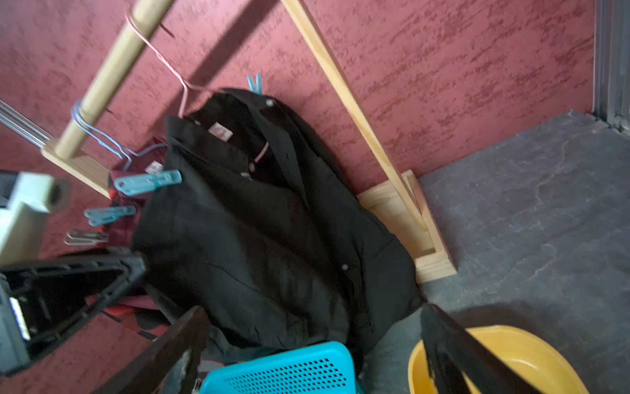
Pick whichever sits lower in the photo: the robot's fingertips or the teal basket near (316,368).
the teal basket near (316,368)
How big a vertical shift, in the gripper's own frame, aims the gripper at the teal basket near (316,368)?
320 millimetres down
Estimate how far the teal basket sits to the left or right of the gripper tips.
6 millimetres to the right
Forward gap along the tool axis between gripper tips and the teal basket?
144 millimetres
